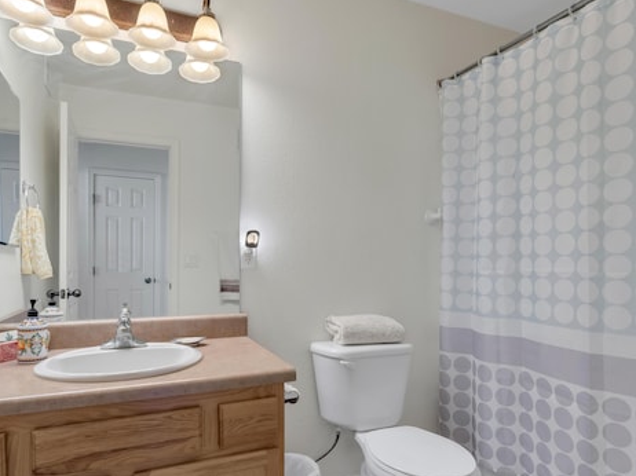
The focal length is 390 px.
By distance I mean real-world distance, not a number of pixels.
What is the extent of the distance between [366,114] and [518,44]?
0.70 metres

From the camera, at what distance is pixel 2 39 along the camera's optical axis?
1360 millimetres

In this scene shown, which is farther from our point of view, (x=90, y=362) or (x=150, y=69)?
(x=150, y=69)

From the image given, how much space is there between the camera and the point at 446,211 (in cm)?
214

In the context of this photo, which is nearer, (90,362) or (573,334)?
(90,362)

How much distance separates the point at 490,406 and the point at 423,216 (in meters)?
1.00

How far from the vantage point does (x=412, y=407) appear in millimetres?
2095

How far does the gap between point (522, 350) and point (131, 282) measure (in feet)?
5.57

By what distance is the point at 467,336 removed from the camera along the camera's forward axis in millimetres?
2039

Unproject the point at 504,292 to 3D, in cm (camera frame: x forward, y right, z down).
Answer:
(181, 83, 25)

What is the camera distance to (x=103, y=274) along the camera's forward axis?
1.46 metres

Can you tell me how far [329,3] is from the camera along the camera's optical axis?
1990 millimetres

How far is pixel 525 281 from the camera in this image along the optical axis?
175 centimetres

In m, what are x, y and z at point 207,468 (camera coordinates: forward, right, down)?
(1.06, -0.32, 0.67)

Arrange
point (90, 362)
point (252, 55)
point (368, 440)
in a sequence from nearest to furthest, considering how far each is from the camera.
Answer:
point (90, 362) < point (368, 440) < point (252, 55)

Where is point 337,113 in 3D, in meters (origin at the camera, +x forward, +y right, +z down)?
(1.99, 0.09, -0.62)

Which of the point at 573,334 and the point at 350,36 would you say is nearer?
the point at 573,334

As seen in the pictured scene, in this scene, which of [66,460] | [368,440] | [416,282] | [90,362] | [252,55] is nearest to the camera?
[66,460]

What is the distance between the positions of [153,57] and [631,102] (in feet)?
5.73

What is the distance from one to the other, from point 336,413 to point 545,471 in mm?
870

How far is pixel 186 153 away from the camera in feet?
5.40

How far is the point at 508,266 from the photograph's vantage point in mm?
1803

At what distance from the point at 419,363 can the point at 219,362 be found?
4.17 feet
